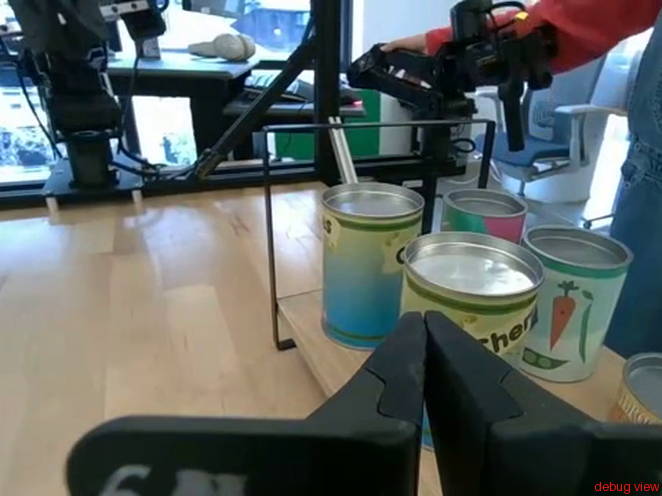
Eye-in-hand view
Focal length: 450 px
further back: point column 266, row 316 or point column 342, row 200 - Point column 266, row 316
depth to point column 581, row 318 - 0.242 metres
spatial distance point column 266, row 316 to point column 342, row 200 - 0.171 metres
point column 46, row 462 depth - 0.286 metres
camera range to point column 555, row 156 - 2.649 metres
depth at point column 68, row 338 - 0.397 metres
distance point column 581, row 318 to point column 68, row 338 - 0.397 metres
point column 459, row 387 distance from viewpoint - 0.069 metres
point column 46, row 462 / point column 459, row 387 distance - 0.309 metres
